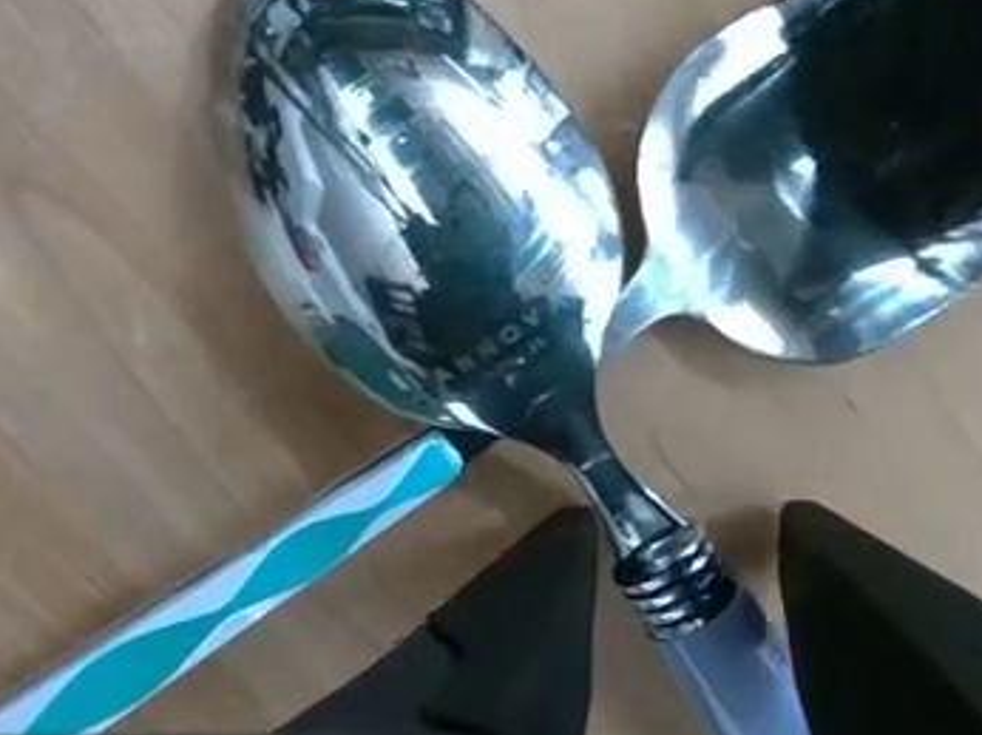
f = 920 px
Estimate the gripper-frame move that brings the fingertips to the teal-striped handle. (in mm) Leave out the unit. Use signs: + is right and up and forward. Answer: [-61, -5, -19]
